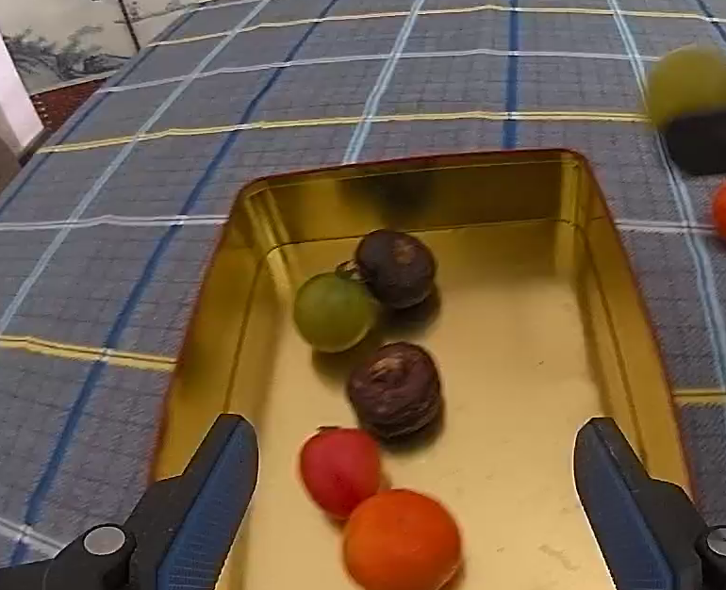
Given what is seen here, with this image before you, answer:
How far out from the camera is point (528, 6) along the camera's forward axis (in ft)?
1.685

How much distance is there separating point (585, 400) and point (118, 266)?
0.279 m

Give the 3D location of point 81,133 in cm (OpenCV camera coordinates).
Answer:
(-27.3, -15.1, 49.4)

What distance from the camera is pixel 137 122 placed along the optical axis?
0.478 m

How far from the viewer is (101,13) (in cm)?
127.3

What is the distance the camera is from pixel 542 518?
19.6 centimetres

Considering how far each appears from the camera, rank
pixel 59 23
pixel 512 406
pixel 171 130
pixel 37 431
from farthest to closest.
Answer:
pixel 59 23
pixel 171 130
pixel 37 431
pixel 512 406

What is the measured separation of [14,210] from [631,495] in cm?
49.3

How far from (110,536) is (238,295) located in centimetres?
20.3

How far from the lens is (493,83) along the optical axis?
411 millimetres

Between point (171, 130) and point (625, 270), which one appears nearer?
point (625, 270)

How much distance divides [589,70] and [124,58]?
1349 millimetres

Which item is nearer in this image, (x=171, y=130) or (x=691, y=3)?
(x=171, y=130)

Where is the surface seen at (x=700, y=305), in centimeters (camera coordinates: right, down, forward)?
(16.0, 0.7, 24.3)

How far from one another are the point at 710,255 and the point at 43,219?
456 mm

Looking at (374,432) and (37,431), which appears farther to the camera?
(37,431)

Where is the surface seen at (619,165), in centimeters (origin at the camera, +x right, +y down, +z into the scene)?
(15.6, -7.9, 32.2)

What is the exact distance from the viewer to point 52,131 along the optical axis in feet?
5.294

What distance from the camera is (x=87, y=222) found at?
0.384m

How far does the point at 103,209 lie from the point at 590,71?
0.386m

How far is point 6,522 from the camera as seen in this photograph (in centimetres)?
23.1

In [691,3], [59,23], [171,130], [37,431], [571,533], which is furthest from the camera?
[59,23]

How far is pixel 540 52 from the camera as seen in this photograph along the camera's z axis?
436mm
